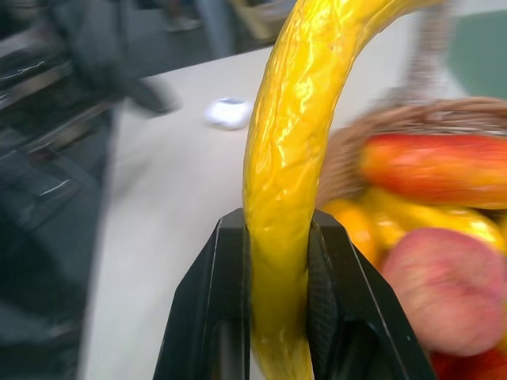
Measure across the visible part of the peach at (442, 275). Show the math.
Physical span ≈ 6.2 cm
Endpoints: (441, 352), (444, 229)
Apparent span = √((444 − 441)² + (352 − 229)²) = 123 px
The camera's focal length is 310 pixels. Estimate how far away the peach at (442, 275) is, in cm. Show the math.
Depth = focal length × physical span / apparent span = 310 × 6.2 / 123 = 15.6 cm
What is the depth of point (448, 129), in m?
0.210
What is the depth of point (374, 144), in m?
0.199
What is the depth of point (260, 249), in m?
0.073
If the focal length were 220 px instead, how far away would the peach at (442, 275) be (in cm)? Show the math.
Depth = focal length × physical span / apparent span = 220 × 6.2 / 123 = 11.1 cm
